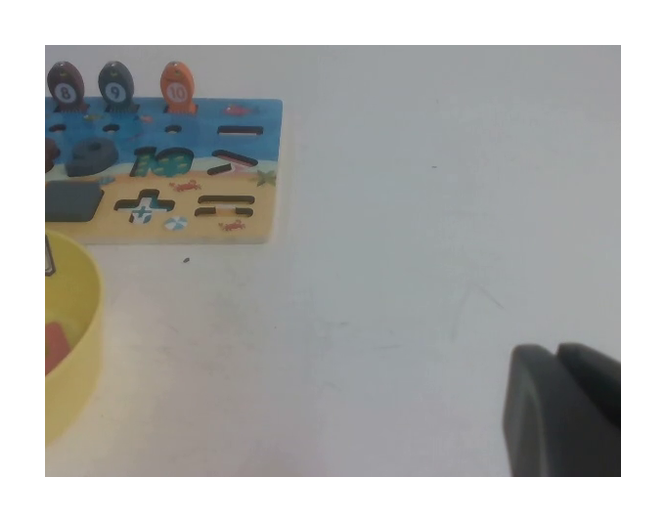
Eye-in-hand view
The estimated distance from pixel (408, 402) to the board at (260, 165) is 19.6 cm.
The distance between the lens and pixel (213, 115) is 42.9 cm.
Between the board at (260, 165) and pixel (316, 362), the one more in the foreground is pixel (316, 362).
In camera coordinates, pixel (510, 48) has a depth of 55.1 cm.
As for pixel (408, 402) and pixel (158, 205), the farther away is pixel (158, 205).
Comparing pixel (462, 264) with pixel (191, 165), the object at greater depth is pixel (191, 165).
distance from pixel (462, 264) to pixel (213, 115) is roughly 21.7 cm
